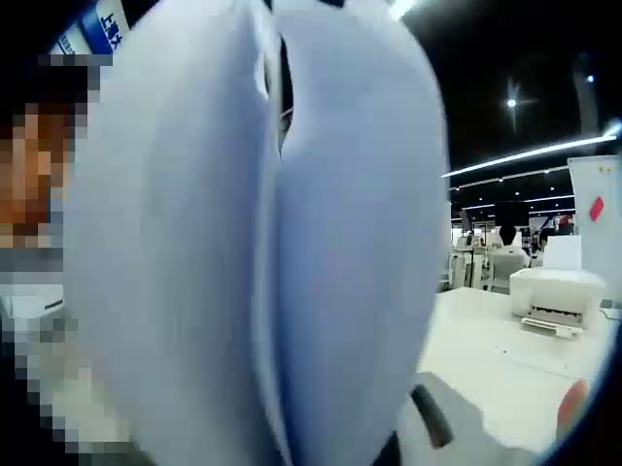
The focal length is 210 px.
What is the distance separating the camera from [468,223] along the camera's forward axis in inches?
113.51

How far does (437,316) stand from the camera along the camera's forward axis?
546 mm

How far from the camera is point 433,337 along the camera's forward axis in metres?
0.415

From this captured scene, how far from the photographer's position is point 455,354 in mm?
312

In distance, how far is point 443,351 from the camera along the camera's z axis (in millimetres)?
337

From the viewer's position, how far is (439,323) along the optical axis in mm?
492
